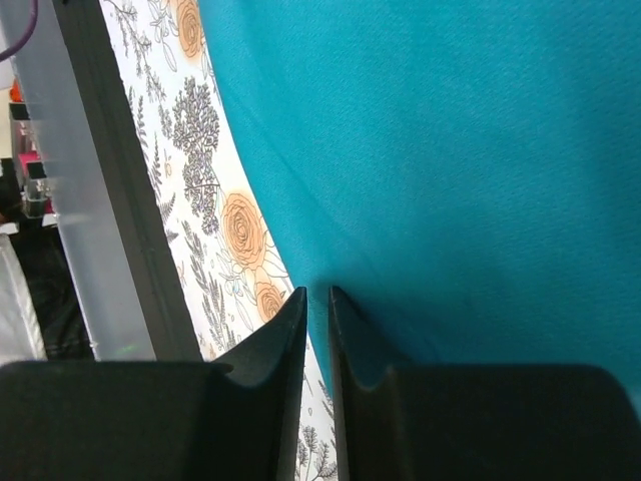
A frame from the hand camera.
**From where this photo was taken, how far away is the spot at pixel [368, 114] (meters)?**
Its depth is about 0.113 meters.

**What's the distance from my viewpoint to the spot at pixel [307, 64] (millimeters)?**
126 millimeters or so.

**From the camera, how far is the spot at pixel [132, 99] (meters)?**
Its depth is about 0.278 meters.

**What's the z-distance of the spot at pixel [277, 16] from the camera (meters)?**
Roughly 0.132 meters from the viewpoint.

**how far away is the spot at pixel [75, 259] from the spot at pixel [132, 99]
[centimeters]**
Estimated: 44.5 centimeters.

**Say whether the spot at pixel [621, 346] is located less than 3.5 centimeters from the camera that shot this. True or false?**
false

